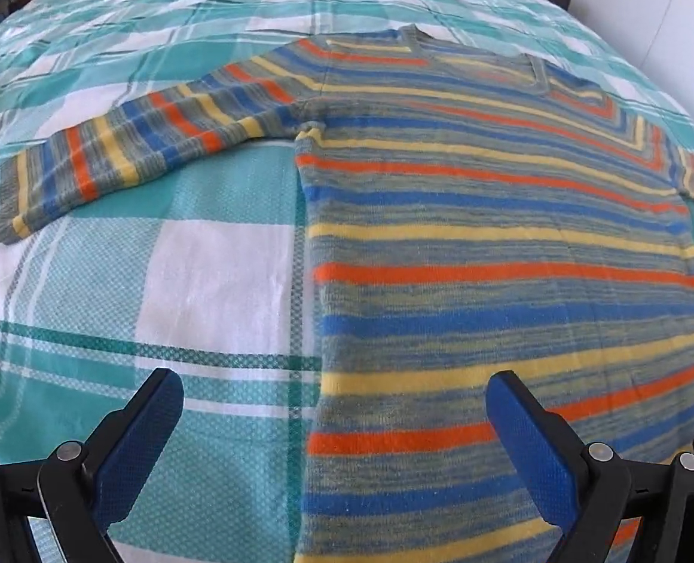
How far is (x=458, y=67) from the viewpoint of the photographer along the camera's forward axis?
31.3cm

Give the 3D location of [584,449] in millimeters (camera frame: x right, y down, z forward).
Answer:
(54, 39, 65)

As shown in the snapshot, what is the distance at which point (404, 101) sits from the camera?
26.7cm

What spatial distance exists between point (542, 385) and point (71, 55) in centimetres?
58.3

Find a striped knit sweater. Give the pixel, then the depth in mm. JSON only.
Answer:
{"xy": [505, 242], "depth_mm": 199}

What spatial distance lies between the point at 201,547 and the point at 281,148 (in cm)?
22.8

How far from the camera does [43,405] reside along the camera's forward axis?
0.414 feet

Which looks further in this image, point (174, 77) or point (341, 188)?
point (174, 77)

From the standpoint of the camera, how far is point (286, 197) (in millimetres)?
207

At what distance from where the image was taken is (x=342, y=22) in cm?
35.5

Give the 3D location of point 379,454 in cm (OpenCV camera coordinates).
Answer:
(1.3, 7.0, 13.8)

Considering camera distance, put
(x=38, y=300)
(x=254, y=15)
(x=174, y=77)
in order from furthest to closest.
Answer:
(x=254, y=15) > (x=174, y=77) > (x=38, y=300)

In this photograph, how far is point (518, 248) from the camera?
198mm

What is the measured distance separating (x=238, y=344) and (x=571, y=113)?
1.256ft

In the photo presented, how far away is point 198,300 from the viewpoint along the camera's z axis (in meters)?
0.167

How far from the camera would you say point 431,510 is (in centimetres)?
12.6

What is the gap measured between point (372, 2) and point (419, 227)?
435 millimetres

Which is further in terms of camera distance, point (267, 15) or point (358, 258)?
point (267, 15)
